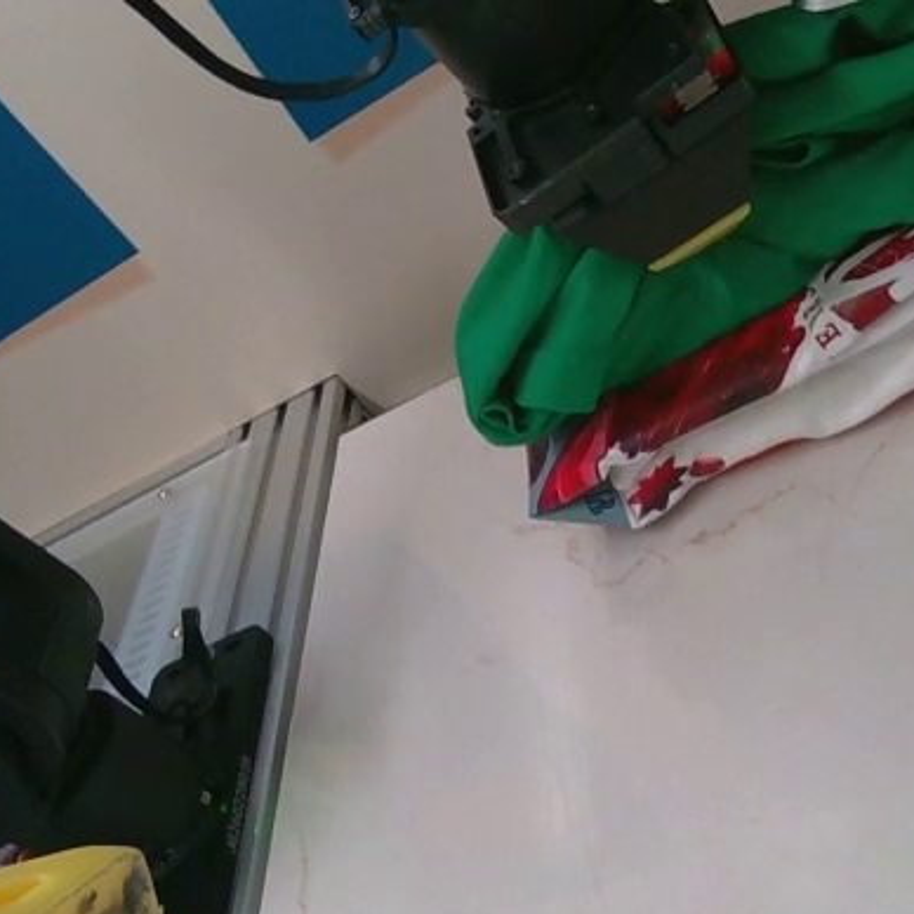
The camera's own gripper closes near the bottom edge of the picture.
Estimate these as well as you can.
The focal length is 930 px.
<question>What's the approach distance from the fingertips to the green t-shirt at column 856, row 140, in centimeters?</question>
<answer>23.7</answer>
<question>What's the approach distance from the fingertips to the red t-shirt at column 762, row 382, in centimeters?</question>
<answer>24.1</answer>
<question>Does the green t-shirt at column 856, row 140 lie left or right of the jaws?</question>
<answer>right</answer>
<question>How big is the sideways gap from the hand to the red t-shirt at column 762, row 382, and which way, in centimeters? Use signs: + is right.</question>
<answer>6.1</answer>
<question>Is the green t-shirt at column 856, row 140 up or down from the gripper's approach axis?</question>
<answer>up</answer>
